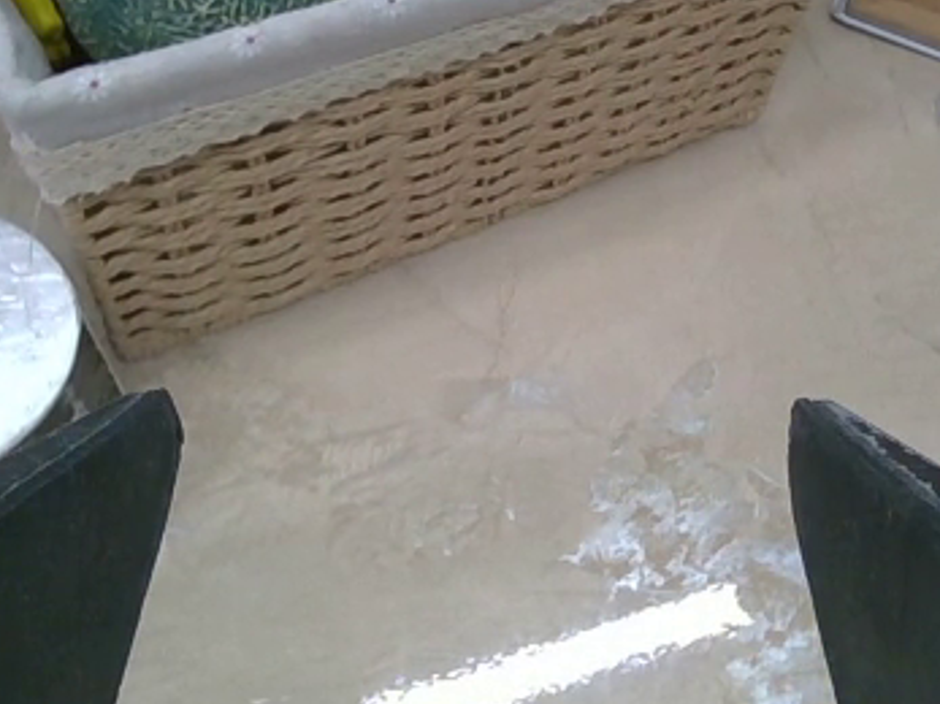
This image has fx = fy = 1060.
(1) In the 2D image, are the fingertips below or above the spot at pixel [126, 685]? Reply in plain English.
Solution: In the 2D image, the fingertips are above the spot at pixel [126, 685].
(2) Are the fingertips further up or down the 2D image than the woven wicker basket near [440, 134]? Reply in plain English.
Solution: The fingertips are further down in the 2D image.
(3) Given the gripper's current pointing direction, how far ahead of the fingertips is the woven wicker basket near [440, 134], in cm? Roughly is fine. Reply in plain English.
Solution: The axial distance from the jaws to the woven wicker basket near [440, 134] is 24 cm.
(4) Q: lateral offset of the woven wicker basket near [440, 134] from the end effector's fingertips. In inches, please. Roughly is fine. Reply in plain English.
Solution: The left/right gap between the gripper fingers and the woven wicker basket near [440, 134] measures 1 in left.
